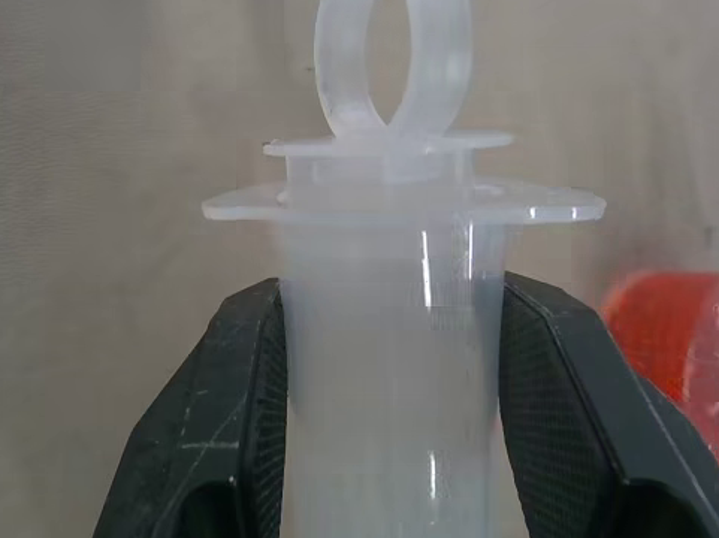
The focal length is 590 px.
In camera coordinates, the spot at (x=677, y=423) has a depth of 6 centimetres.
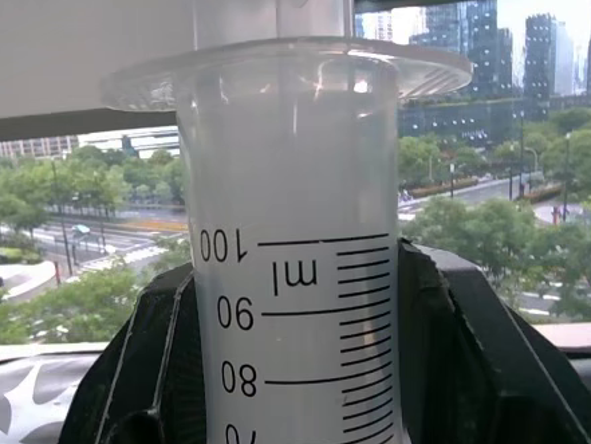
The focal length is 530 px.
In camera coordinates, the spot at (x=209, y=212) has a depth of 8 centimetres.
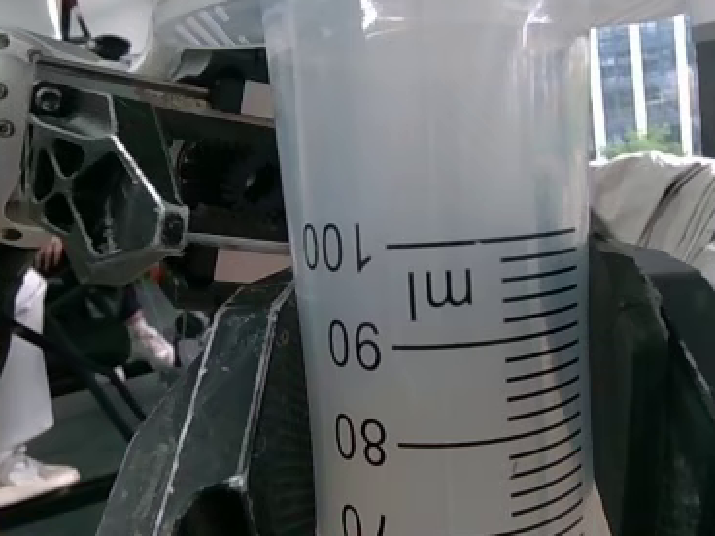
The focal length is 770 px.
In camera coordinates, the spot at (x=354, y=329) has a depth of 8 centimetres.
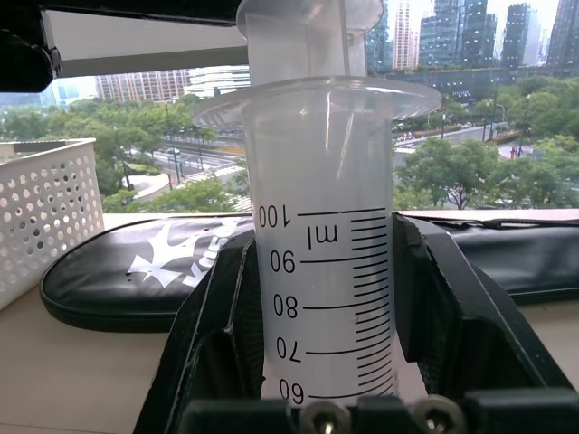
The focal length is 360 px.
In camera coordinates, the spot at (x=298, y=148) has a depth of 8 centimetres.
